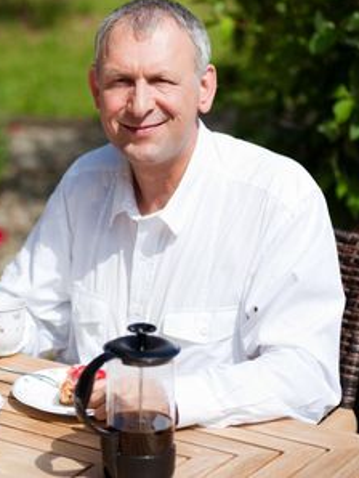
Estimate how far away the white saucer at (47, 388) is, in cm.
271.5
